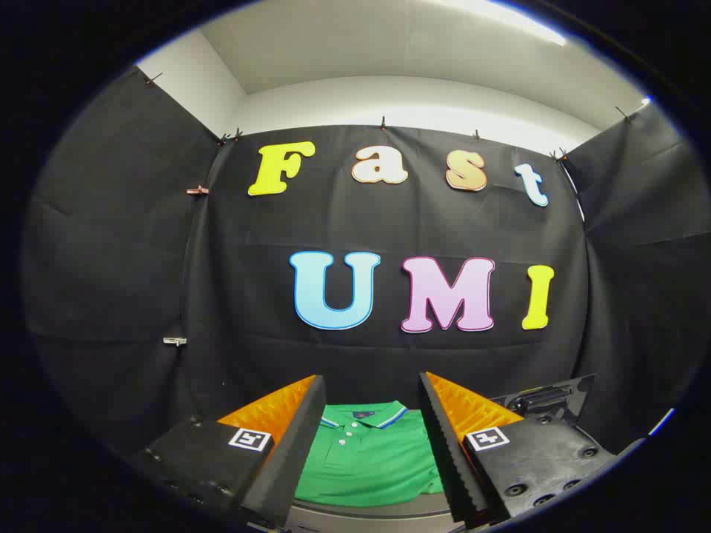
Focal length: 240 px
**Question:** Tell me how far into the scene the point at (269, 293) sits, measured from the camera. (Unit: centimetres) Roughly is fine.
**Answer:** 82cm

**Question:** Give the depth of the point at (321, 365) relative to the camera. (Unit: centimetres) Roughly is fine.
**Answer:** 78cm

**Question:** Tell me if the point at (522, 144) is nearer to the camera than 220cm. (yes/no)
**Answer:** yes

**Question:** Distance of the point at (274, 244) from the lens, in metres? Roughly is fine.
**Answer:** 0.86m

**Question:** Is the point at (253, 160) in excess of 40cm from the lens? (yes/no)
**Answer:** yes

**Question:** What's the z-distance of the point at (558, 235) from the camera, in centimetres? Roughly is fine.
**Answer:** 84cm

